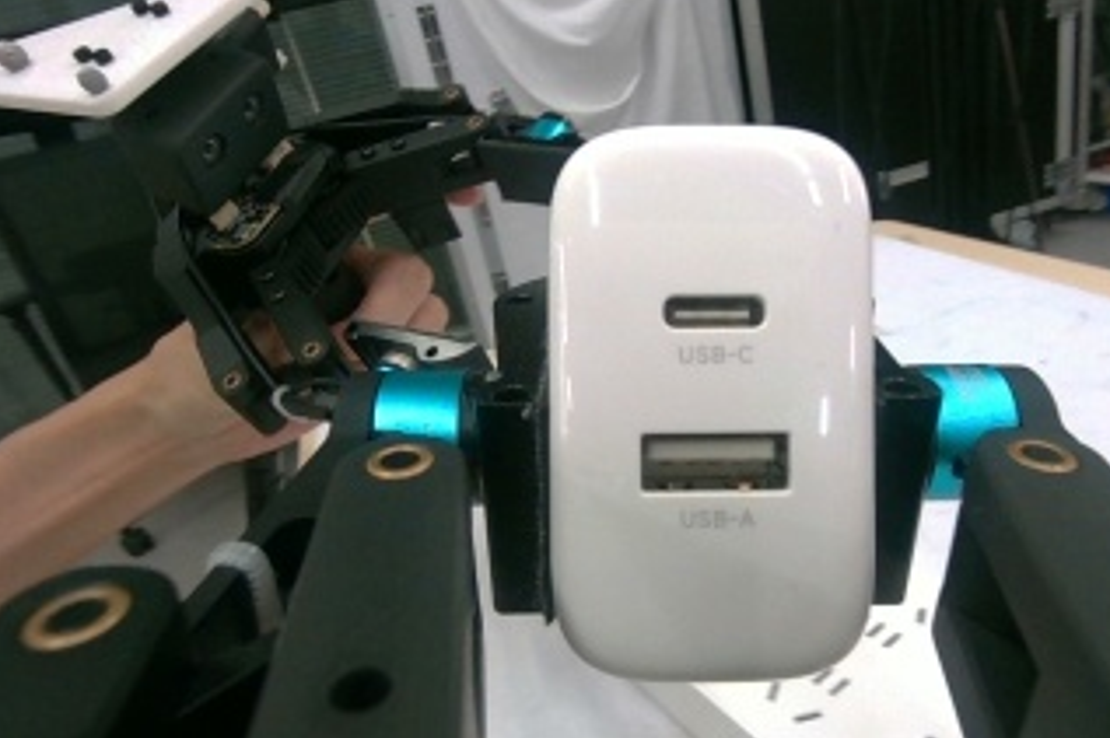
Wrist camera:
the charger observed depth ... 7.7 cm
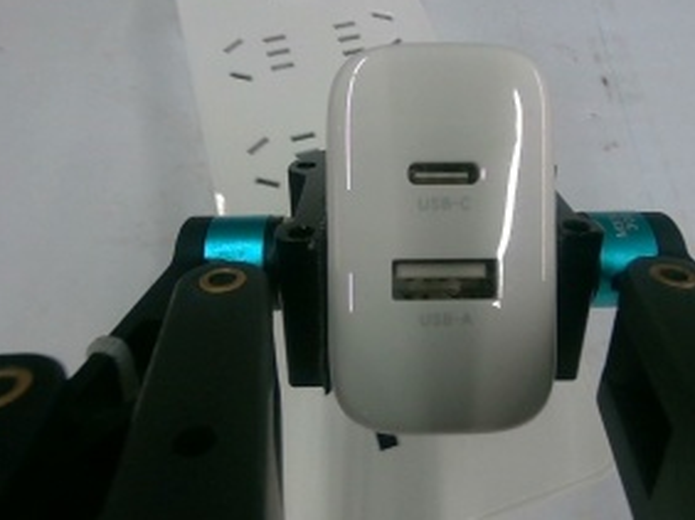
the charger observed depth ... 7.7 cm
